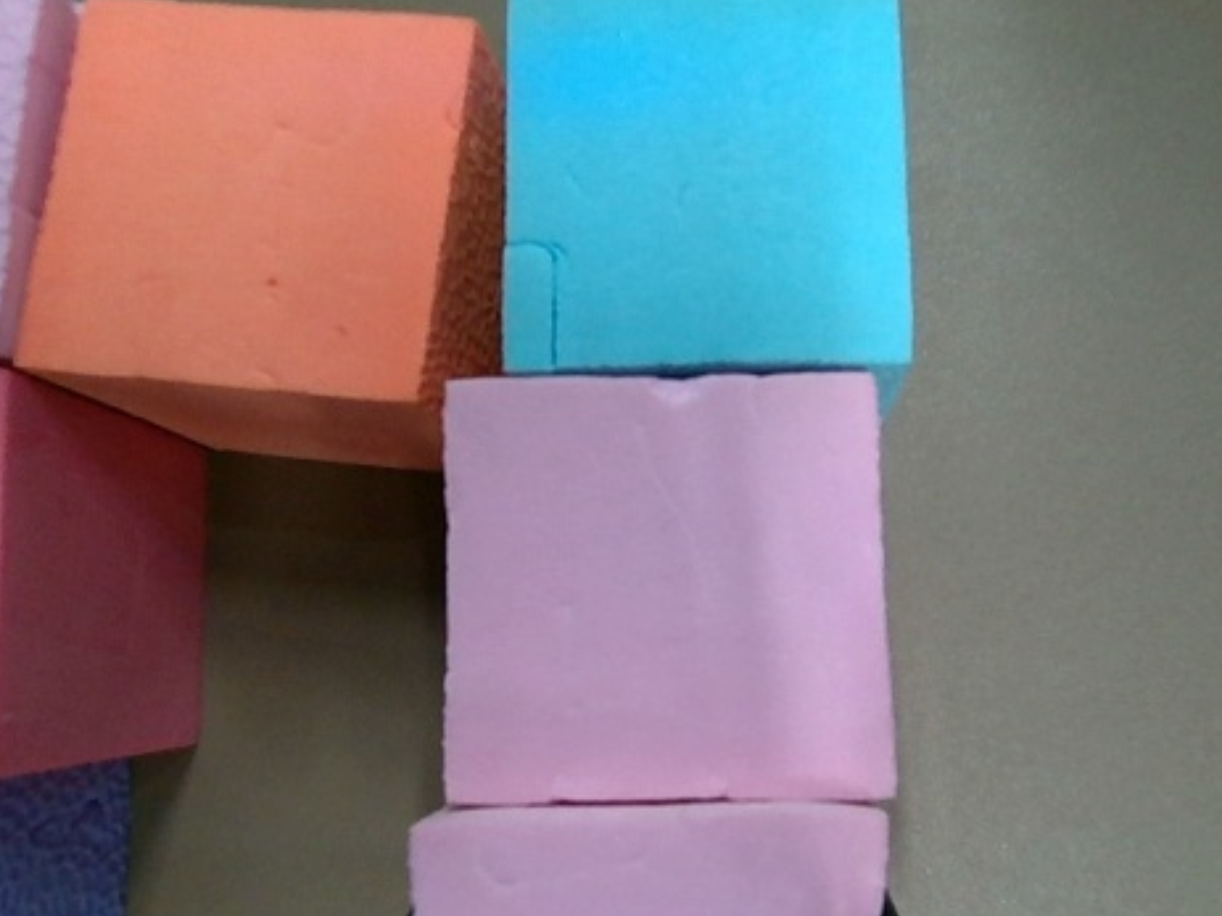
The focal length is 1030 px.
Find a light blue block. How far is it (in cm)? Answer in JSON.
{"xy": [706, 122], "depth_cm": 14.9}
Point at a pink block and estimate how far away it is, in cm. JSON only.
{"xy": [38, 516], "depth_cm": 15.1}
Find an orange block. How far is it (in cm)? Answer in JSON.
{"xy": [273, 246], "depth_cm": 14.8}
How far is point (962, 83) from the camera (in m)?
0.21
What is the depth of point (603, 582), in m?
0.14
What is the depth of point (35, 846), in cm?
16.7
